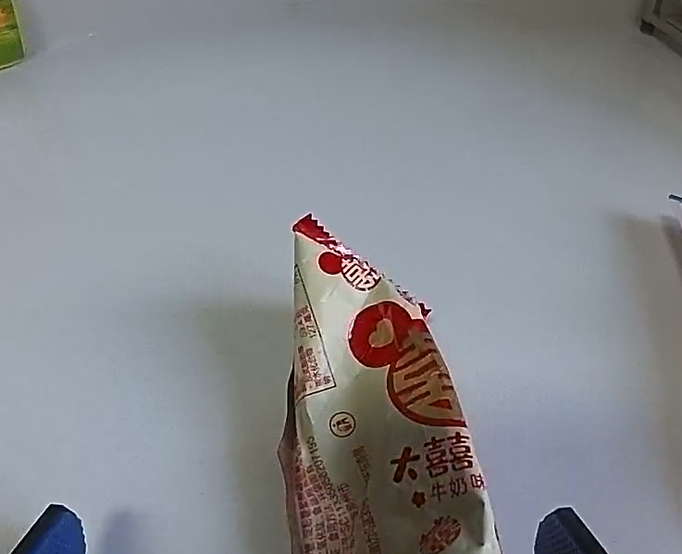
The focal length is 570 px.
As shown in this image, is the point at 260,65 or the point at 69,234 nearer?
the point at 69,234

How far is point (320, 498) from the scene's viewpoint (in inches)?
4.55

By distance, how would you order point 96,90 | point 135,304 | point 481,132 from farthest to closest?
point 96,90
point 481,132
point 135,304

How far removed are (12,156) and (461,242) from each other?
20.2 cm

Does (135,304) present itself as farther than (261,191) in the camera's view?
No

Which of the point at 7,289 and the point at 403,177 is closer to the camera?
the point at 7,289

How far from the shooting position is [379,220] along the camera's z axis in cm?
20.0

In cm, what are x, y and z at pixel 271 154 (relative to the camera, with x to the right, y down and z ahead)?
(-2.8, -5.0, 22.7)

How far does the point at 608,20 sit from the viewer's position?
1.337 feet

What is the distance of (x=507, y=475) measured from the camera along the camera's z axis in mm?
133

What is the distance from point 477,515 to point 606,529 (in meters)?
0.056

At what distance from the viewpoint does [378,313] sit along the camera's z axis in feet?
0.436

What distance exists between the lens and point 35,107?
26.4 centimetres

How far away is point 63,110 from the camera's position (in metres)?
0.259

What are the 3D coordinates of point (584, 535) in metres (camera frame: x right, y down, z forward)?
(0.047, 0.047, 0.092)

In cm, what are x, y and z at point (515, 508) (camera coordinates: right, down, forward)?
(4.4, 5.6, 12.6)

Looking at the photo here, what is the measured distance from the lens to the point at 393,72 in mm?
290

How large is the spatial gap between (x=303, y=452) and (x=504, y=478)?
0.052m

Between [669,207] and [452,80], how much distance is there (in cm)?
13.0

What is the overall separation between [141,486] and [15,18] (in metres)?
0.319

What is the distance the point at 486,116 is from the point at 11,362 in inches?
8.95

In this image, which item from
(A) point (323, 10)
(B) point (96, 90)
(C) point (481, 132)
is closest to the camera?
(C) point (481, 132)

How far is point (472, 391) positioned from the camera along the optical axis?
0.495ft
